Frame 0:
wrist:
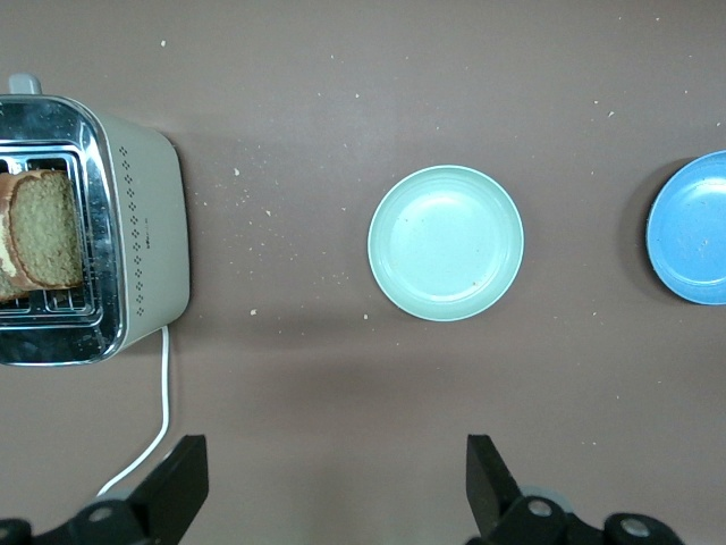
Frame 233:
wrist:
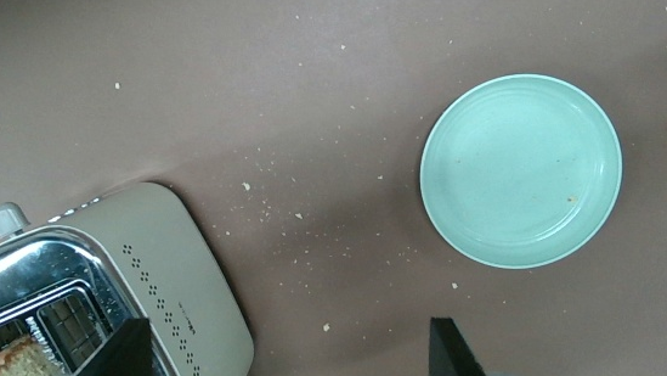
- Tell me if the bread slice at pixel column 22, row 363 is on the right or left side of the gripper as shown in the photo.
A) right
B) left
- B
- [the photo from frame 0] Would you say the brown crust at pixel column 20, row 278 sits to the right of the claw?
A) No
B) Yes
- A
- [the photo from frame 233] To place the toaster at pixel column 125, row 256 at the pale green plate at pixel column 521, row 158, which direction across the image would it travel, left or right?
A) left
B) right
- B
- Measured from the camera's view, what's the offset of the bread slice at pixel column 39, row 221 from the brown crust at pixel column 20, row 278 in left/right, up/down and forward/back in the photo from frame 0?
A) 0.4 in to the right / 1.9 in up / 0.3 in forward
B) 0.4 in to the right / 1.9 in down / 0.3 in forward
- A
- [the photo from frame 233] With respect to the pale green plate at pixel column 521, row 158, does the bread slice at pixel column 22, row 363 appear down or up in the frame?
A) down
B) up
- A
